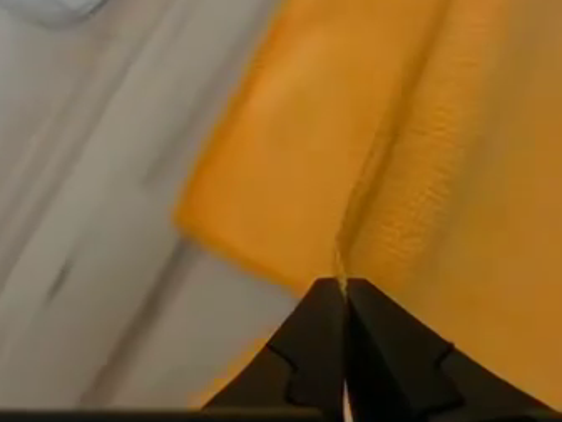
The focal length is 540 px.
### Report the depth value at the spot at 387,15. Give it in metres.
Maybe 0.19 metres.

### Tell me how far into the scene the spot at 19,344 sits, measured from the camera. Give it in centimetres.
22 centimetres, roughly.

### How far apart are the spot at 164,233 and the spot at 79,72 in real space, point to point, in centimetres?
approx 8 centimetres

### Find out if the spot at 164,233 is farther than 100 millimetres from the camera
yes

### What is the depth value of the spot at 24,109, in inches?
The spot at 24,109 sits about 9 inches away.

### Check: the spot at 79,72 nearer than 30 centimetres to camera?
yes

